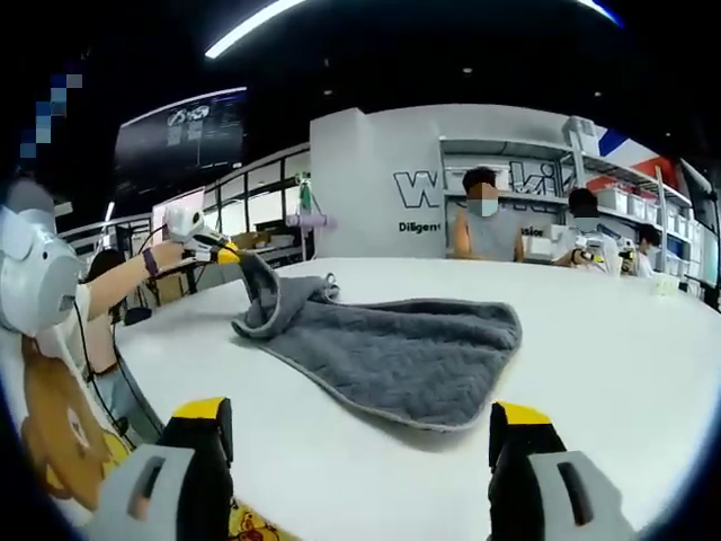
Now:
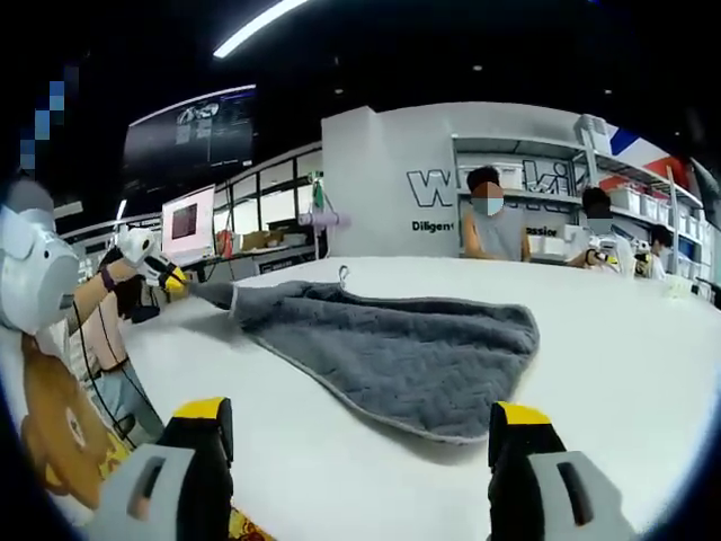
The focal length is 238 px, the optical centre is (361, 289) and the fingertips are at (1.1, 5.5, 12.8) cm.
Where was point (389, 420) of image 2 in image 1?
[377, 411]
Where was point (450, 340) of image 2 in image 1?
[435, 338]
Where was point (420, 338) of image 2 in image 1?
[407, 336]
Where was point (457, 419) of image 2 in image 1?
[441, 411]
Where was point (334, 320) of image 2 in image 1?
[323, 320]
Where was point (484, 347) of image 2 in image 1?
[469, 344]
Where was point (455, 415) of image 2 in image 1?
[439, 407]
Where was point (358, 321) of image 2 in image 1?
[347, 321]
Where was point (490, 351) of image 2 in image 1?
[474, 347]
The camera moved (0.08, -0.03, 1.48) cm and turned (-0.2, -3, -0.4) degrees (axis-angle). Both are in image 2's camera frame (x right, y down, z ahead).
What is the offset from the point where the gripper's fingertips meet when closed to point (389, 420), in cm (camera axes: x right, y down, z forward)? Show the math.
Same point in image 1: (377, 411)
Lens distortion: too large to triangulate
Depth by eye ≈ 17.0 cm
Right of the camera ≈ 2.2 cm
Down from the camera ≈ 10.6 cm
From the fingertips = (right, down, depth) - fingertips = (2.2, 10.6, 17.0) - (1.1, 5.5, 12.8) = (1.1, 5.1, 4.2) cm
Between the fingers? no
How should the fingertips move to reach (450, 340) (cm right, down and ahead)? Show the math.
Same point in image 1: (435, 338)
Lens distortion: small
Without the rotation = (435, 338) rotated by (0.2, 3, 0.4) degrees = (448, 339)
Parallax in x = 448 - 450 = -2 px, too small to triangulate
Depth by eye ≈ 29.4 cm
Right of the camera ≈ 11.7 cm
Down from the camera ≈ 6.7 cm
From the fingertips = (right, down, depth) - fingertips = (11.7, 6.7, 29.4) - (1.1, 5.5, 12.8) = (10.6, 1.2, 16.6) cm
Between the fingers? no
